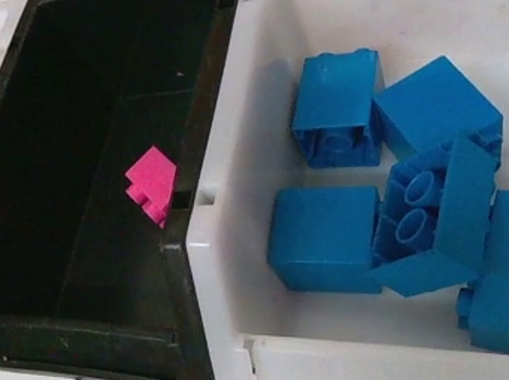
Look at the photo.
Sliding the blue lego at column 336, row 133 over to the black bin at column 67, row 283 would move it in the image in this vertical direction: down.
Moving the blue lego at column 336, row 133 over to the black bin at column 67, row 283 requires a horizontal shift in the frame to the left.
